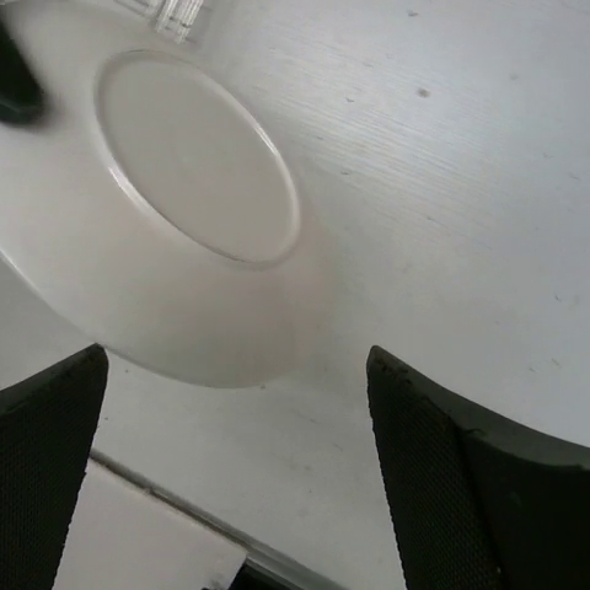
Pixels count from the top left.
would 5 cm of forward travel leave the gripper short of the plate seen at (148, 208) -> No
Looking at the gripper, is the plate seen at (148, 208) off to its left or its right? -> Left
